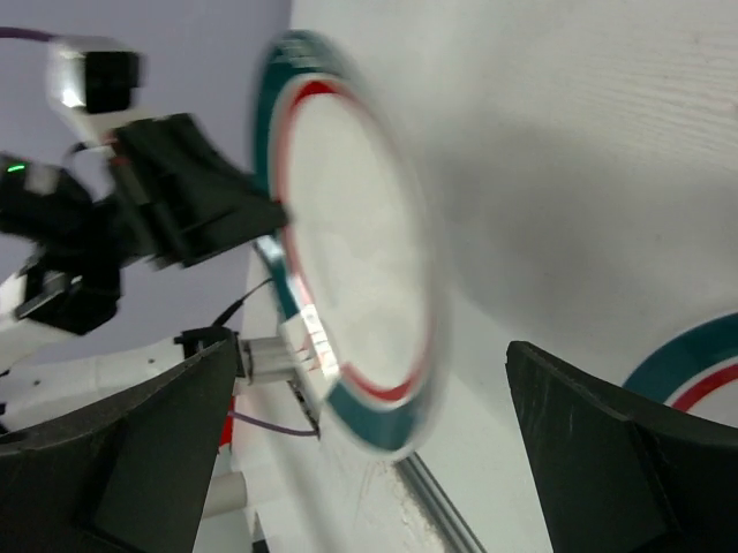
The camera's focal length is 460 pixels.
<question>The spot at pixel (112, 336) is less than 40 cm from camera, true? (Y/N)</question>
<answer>N</answer>
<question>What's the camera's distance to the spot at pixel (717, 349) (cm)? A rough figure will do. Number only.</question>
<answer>20</answer>
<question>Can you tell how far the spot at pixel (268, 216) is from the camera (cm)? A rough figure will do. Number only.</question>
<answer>28</answer>
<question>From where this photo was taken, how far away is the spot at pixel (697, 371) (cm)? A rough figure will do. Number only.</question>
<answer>21</answer>
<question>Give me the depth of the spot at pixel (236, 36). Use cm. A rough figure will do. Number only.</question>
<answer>69</answer>
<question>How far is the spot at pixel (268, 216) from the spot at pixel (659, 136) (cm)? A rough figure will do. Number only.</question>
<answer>22</answer>
